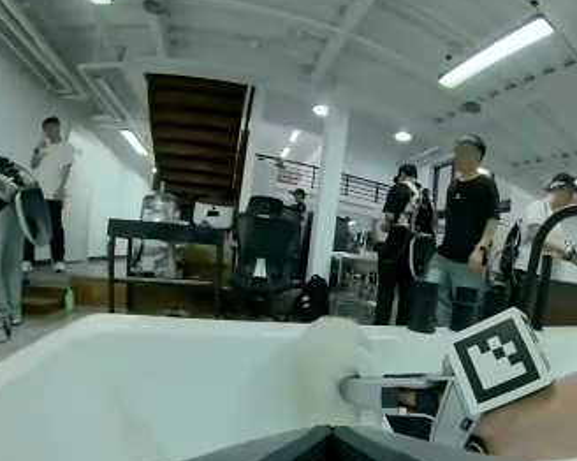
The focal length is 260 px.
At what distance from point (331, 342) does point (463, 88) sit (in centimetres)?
347.6

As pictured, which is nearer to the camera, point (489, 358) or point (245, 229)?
point (489, 358)

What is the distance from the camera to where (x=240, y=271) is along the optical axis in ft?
7.361

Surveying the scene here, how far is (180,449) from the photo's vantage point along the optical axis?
0.783 ft

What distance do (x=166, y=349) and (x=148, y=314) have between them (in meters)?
2.619

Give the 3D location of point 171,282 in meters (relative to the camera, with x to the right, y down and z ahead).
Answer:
(-1.009, 0.408, 2.178)

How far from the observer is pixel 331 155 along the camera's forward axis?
9.896 feet

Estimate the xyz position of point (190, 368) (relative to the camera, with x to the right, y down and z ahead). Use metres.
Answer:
(-0.116, 0.152, 0.268)

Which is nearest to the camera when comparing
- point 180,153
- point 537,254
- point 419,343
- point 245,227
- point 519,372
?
point 519,372

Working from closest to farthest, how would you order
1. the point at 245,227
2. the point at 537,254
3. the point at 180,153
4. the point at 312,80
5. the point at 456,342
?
the point at 456,342
the point at 537,254
the point at 245,227
the point at 312,80
the point at 180,153

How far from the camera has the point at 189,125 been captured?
3691 mm

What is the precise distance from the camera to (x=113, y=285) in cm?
201.8

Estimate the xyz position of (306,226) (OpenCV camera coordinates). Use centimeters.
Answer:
(22.9, -5.9, 336.4)

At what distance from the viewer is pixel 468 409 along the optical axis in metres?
0.135

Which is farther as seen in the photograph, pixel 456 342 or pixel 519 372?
pixel 456 342

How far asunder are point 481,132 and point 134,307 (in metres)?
4.831

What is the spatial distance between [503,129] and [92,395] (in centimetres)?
443.9

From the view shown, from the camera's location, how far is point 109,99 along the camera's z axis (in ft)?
10.675

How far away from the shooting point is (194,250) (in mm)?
2737

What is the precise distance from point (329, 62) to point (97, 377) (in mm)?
3051

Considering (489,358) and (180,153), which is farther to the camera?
(180,153)

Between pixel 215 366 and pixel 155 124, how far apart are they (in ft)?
13.296

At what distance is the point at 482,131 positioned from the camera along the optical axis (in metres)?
3.189
